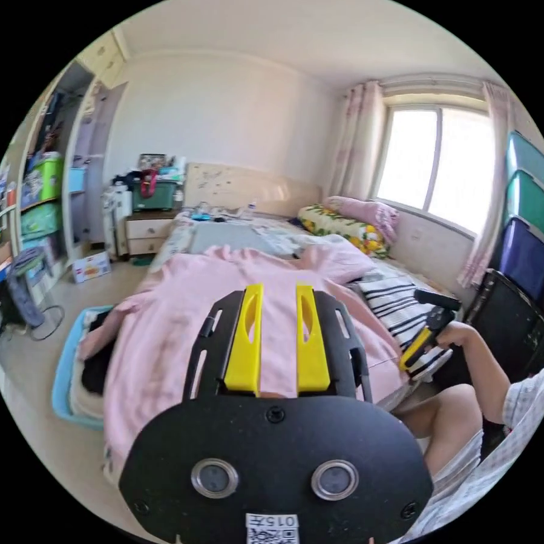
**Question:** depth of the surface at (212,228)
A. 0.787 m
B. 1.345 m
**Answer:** B

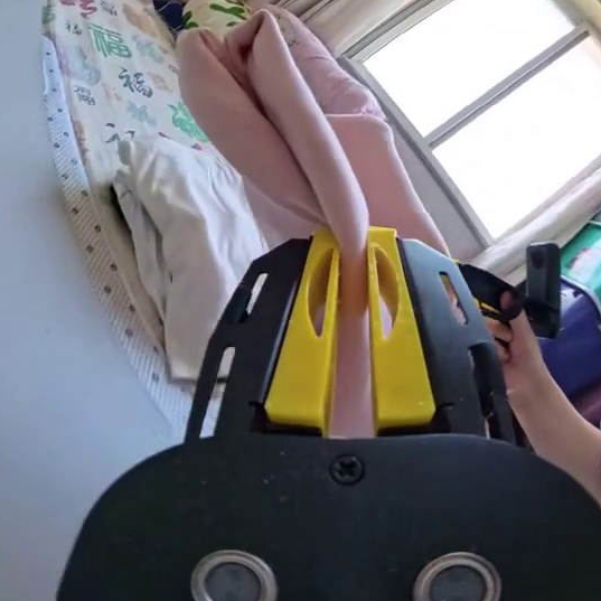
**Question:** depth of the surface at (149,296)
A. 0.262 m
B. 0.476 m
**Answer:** B

